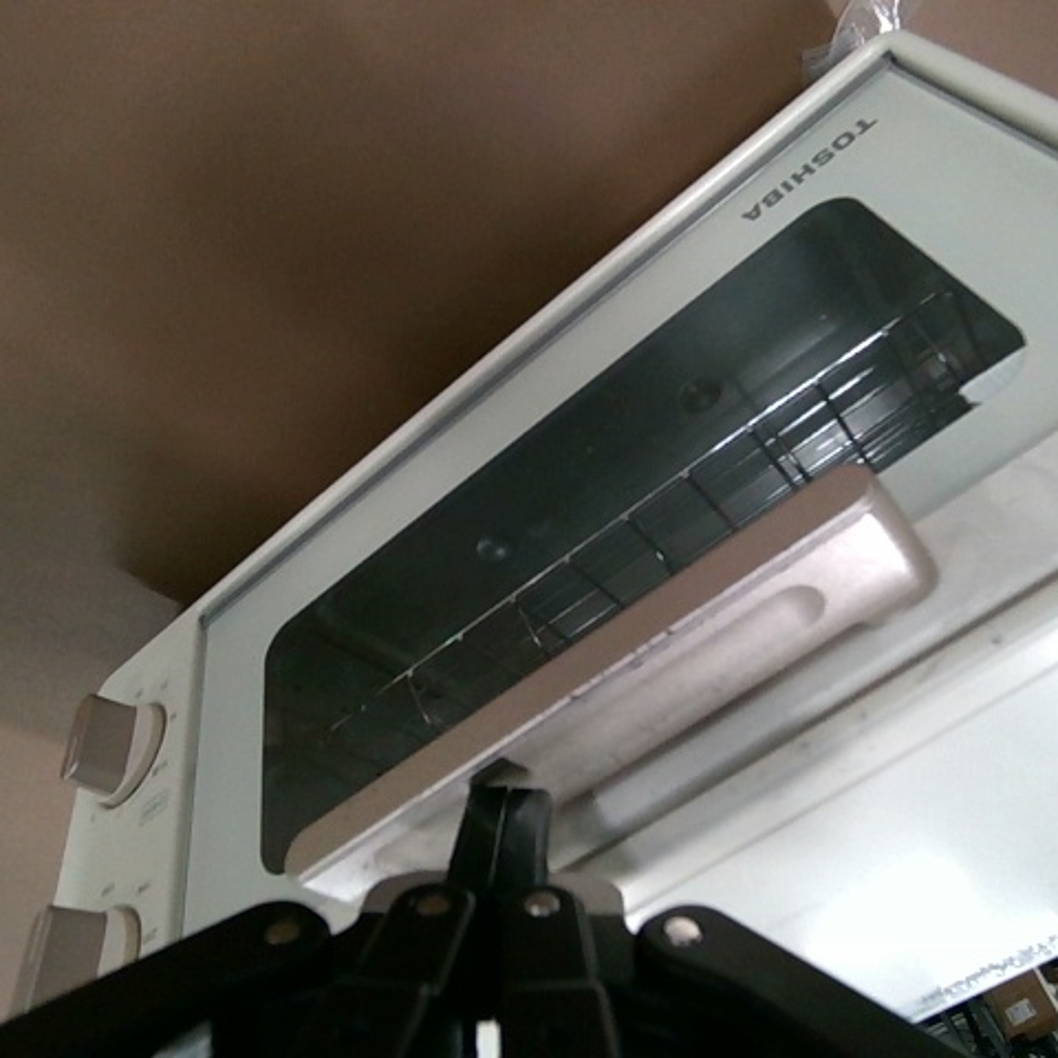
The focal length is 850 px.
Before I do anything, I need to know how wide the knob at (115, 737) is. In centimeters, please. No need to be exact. 3
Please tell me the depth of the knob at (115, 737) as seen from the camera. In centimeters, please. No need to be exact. 28
